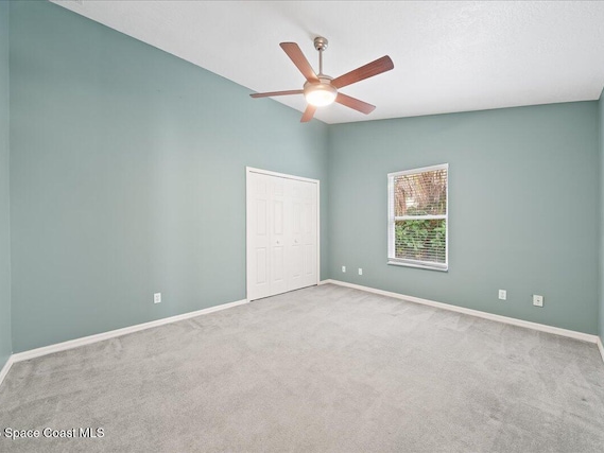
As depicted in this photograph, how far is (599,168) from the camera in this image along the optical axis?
292 centimetres

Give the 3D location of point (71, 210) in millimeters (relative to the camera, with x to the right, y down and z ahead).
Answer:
(-2210, -153, 2664)

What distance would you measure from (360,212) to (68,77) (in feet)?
13.9

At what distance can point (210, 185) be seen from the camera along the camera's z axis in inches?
147

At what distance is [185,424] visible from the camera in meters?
1.69

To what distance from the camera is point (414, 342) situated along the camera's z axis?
9.47 ft

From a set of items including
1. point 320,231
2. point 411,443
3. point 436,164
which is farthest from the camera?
point 320,231

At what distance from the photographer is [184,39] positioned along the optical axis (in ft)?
9.56

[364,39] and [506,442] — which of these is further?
[364,39]

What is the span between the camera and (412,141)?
434 centimetres

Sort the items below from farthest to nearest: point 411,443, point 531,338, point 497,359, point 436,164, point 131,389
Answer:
point 436,164 > point 531,338 > point 497,359 > point 131,389 > point 411,443

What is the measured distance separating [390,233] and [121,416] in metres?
4.07

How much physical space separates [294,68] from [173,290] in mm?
2999

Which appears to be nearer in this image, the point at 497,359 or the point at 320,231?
the point at 497,359

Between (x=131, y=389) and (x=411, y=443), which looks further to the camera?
(x=131, y=389)

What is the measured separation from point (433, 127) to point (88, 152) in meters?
4.33

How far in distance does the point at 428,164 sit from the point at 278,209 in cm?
240

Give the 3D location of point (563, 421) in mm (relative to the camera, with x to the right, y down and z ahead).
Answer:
(1634, 1221, 1753)

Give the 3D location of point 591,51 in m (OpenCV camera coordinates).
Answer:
(2.41, -1.46, 2.33)

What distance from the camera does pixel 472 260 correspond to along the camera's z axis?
3804 mm

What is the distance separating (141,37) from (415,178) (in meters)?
4.00

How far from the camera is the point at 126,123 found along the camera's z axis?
118 inches

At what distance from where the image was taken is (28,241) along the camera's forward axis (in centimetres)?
247
